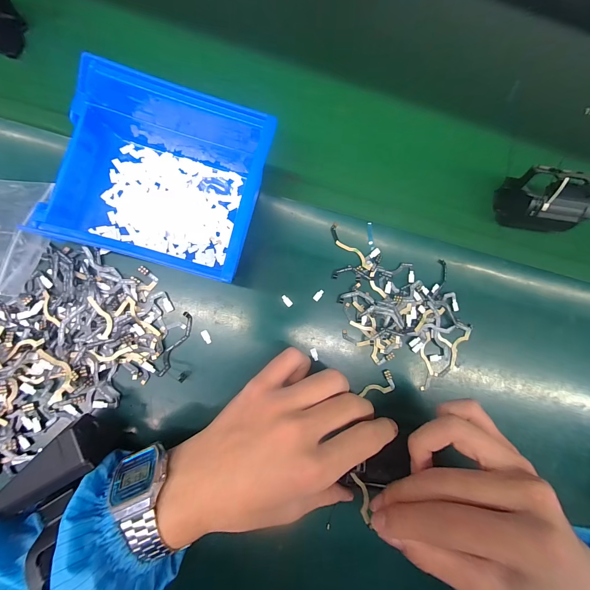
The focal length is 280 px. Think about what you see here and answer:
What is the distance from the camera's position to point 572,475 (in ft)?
0.862

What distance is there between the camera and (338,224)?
0.247 meters

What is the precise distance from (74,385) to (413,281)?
283mm

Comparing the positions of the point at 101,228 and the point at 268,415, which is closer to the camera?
the point at 268,415

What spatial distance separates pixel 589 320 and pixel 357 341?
0.230 m

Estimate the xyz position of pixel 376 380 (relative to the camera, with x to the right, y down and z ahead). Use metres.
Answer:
(0.070, 0.074, 0.244)

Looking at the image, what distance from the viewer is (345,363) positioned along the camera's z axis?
0.798 ft

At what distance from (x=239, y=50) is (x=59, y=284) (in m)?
0.271

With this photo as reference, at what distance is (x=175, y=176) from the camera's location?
0.231 metres

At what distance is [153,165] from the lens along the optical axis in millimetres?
230

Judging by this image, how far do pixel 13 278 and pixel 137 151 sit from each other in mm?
128

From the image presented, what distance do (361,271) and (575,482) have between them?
0.924ft

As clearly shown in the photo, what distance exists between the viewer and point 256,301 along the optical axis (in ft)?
0.776

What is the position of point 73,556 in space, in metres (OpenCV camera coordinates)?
(-0.118, 0.139, 0.150)

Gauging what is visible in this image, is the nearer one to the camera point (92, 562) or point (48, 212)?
point (92, 562)

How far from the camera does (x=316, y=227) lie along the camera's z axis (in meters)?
0.244

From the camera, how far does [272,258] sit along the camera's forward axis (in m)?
0.238

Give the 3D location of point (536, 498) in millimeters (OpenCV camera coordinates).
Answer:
(129, 109, 151)

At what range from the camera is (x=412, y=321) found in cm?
24.7

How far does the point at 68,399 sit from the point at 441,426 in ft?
0.883

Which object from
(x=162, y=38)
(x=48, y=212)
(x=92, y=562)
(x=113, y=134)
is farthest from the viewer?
(x=162, y=38)

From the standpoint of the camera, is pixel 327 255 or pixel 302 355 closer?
pixel 302 355

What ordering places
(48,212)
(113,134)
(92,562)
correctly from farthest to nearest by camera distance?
(113,134) > (48,212) > (92,562)
